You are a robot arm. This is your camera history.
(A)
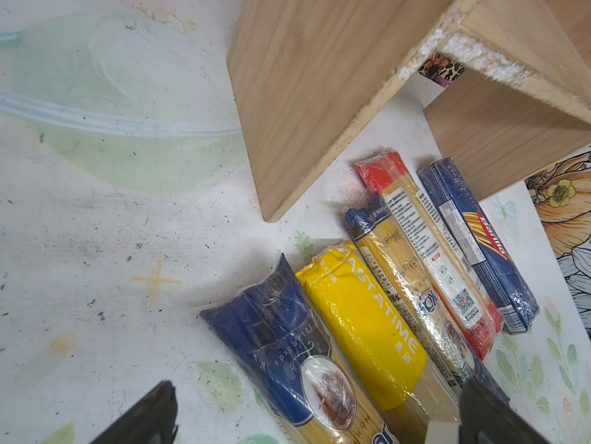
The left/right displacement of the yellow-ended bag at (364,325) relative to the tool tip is 1.7 inches to the right.
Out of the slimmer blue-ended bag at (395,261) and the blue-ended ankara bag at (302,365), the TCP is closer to the blue-ended ankara bag.
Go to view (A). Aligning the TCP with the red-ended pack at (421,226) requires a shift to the right.
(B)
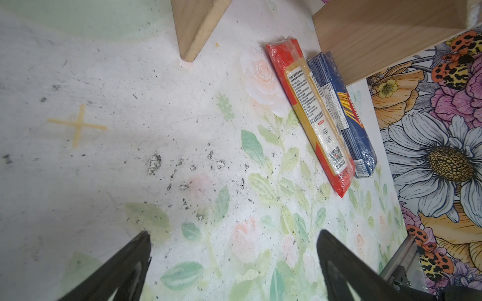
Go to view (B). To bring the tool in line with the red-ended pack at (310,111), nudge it right.
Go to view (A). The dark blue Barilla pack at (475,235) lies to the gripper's right.
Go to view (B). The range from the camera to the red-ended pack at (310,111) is 11.3 inches.
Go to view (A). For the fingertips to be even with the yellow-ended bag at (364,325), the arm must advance 5.8 inches.
